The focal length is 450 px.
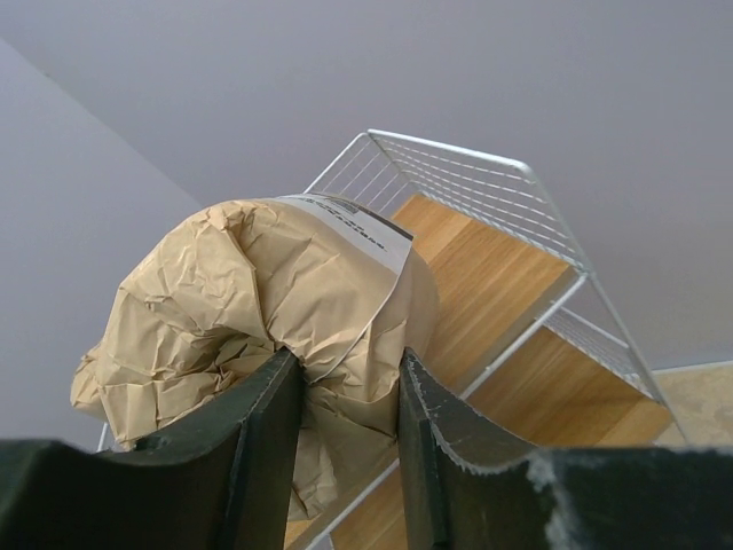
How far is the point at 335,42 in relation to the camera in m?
0.384

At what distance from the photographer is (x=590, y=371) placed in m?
0.359

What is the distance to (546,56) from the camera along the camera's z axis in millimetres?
353

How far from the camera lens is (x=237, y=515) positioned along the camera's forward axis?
0.242 ft

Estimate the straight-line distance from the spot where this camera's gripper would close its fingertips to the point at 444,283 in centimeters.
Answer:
15.0

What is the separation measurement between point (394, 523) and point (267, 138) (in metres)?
0.396

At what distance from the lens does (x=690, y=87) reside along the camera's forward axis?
13.38 inches

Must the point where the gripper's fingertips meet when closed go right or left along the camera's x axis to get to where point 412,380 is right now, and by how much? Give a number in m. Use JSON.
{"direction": "right", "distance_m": 0.018}

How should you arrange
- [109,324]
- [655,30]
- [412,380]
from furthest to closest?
[655,30] > [109,324] > [412,380]

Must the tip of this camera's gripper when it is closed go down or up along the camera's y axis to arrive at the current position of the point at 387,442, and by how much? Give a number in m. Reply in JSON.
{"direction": "down", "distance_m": 0.024}

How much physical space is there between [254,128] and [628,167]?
363 millimetres

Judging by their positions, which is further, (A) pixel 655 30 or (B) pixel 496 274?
(A) pixel 655 30

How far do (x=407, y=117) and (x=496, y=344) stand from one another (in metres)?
0.267

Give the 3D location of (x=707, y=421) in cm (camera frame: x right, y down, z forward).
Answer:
(38.0, 16.2, 50.3)

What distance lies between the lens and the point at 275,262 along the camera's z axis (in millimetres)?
125

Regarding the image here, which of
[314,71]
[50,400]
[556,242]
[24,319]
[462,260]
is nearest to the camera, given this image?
[556,242]

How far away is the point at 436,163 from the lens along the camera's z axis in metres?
0.289

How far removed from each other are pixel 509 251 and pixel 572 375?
163 mm

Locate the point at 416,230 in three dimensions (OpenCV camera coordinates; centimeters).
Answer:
(3.3, -3.7, 35.1)

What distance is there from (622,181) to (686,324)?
0.732 ft

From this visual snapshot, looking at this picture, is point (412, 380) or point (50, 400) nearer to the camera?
point (412, 380)

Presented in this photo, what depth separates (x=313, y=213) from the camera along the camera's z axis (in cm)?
14.1

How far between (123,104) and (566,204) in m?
0.470

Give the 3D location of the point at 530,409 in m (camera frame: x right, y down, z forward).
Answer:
(0.132, 0.110, 0.374)

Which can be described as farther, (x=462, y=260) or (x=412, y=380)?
(x=462, y=260)

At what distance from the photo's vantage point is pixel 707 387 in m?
0.523

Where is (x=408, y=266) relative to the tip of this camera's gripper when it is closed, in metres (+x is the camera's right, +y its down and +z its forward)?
(0.019, -0.028, -0.001)
